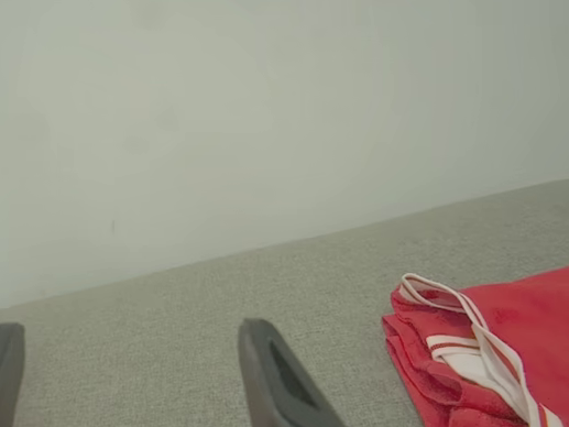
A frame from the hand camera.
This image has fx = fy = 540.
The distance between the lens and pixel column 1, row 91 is 567 millimetres.
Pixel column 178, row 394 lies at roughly 302 millimetres from the camera.
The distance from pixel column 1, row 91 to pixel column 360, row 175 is 410 millimetres.
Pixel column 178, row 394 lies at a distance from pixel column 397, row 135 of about 434 millimetres.
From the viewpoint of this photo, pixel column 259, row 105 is 617 millimetres away.
